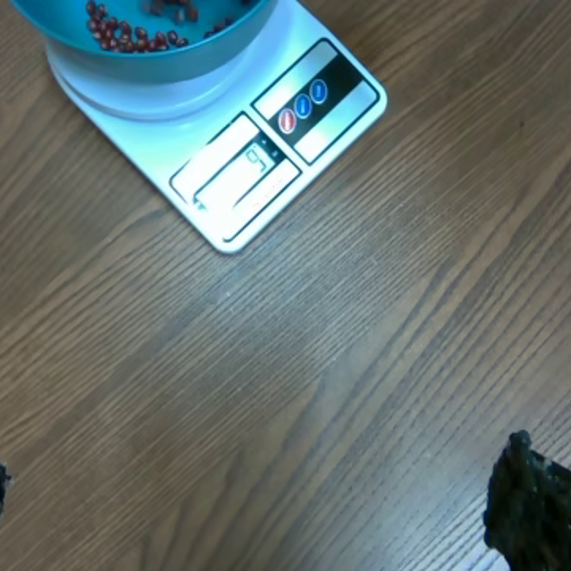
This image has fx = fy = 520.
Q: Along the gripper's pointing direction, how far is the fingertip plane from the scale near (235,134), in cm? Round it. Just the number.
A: 27
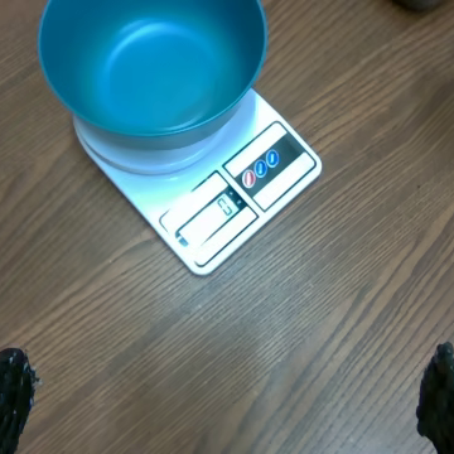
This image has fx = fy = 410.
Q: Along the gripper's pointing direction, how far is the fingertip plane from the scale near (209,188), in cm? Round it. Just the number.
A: 26
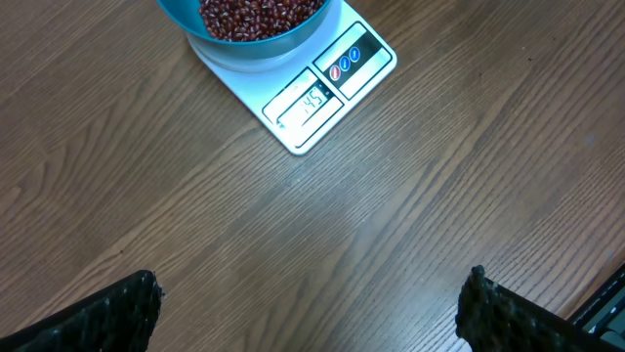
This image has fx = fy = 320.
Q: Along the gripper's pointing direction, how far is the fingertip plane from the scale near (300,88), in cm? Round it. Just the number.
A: 26
